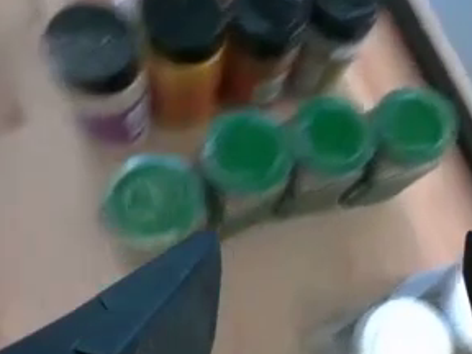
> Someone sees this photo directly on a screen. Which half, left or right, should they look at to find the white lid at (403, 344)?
right
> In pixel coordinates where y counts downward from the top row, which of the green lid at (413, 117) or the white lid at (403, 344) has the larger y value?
the white lid
